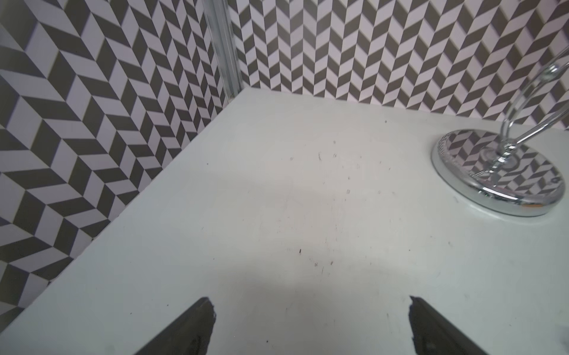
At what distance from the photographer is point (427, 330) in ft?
0.247

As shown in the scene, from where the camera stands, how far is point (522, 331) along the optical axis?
0.160 metres

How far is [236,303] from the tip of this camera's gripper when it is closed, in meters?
0.102

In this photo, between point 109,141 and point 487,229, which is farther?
point 109,141

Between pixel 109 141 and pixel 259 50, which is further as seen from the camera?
pixel 259 50

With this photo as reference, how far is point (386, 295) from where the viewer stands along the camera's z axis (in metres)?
0.177

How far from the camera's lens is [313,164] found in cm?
28.8

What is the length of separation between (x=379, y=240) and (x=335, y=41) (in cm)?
35.0

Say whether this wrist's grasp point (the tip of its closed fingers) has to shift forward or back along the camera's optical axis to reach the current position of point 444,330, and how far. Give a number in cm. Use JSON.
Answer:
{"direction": "back", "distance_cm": 2.5}

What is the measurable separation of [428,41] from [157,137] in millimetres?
480

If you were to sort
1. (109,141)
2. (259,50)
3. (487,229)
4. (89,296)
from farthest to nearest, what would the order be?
(259,50), (109,141), (487,229), (89,296)

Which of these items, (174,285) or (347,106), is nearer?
(174,285)

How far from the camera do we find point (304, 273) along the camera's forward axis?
0.188 meters

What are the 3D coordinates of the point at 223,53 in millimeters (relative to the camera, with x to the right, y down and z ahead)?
(-149, -254, 407)

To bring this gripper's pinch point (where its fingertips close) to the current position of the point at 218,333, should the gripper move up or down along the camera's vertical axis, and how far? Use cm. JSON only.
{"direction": "down", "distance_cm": 5.9}

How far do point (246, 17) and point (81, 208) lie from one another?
393 mm

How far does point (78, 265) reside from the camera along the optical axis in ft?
0.643

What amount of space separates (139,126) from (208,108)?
15.4cm

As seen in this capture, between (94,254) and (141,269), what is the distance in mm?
58

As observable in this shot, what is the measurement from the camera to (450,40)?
13.47 inches

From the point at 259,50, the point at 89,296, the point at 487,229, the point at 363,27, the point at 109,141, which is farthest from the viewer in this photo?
the point at 259,50

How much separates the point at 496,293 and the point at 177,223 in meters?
0.324

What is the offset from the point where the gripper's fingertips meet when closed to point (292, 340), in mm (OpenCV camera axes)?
(-4, 62, 60)

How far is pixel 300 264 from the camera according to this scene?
0.634ft

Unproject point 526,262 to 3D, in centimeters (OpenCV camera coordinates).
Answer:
(23.1, 7.2, 19.9)

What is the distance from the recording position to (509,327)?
6.38 inches

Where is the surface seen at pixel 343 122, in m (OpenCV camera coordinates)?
(0.089, -0.113, 0.377)
